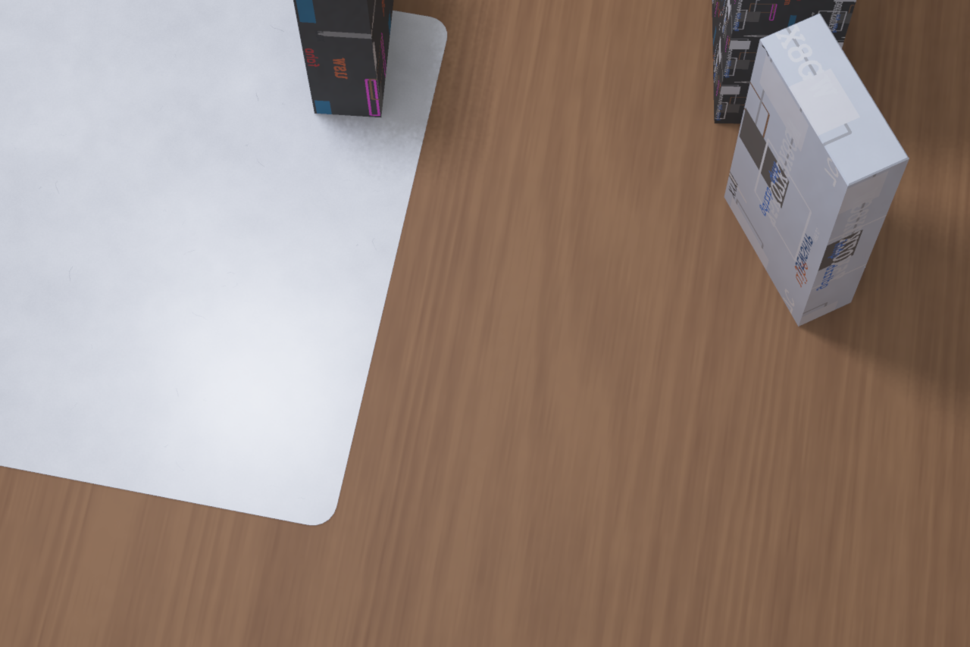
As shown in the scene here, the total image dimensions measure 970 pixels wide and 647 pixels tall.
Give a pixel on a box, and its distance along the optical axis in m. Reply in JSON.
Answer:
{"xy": [811, 169], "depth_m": 1.058}

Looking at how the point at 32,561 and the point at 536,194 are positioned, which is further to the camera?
the point at 536,194

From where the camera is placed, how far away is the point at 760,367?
3.887 ft

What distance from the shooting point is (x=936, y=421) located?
117.2 centimetres

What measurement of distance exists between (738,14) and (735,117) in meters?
0.121

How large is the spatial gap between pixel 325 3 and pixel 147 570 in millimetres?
324

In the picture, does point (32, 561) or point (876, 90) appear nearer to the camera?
point (32, 561)

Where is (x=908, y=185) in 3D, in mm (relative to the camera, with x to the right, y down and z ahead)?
(249, -81, 1226)

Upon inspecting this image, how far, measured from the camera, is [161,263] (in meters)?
1.212

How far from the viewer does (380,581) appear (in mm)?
1141

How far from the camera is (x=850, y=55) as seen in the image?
1258 millimetres

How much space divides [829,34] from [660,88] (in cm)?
21.3

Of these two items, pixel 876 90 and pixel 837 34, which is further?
pixel 876 90

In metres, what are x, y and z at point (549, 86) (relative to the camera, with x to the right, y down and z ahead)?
(0.038, -0.142, 1.252)

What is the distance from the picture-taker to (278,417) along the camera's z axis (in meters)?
1.176

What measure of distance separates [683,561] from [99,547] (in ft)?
1.054

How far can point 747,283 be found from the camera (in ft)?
3.949

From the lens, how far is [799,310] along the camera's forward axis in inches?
46.36
